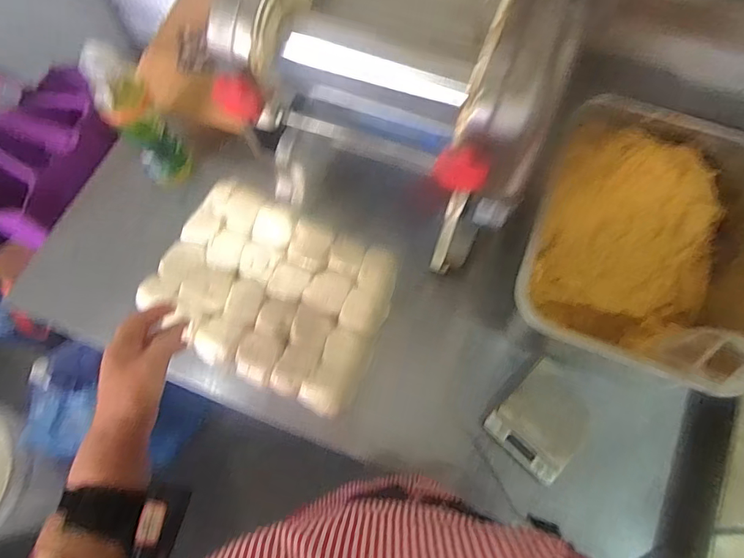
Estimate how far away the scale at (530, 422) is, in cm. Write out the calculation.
Endpoints: (566, 373), (499, 445)
Actual size ≈ 12.7 cm
Size in pixels = sqrt((566 - 499)^2 + (445 - 373)^2) = 98 px
Focal length ≈ 460 px
Depth = focal length * actual size / size in pixels = 460 * 12.7 / 98 = 59.6 cm
